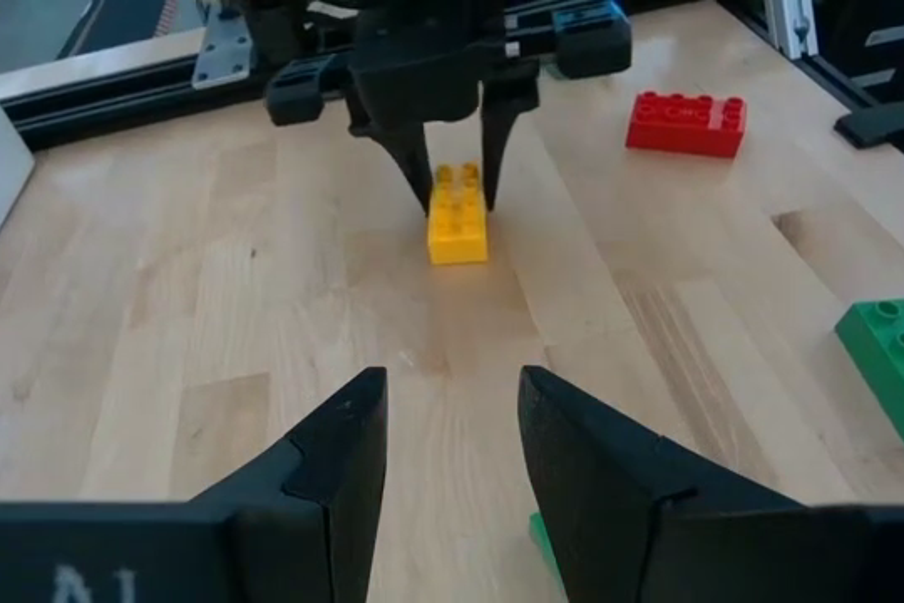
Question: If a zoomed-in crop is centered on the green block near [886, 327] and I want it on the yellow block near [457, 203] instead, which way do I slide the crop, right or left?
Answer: left

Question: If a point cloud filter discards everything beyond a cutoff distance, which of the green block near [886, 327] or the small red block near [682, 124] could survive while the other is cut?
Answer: the green block

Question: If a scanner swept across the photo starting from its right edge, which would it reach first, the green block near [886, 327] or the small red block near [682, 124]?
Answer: the green block

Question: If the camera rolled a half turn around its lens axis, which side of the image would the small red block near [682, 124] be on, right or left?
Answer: left

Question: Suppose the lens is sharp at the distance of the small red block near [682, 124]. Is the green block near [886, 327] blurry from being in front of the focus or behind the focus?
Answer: in front of the focus

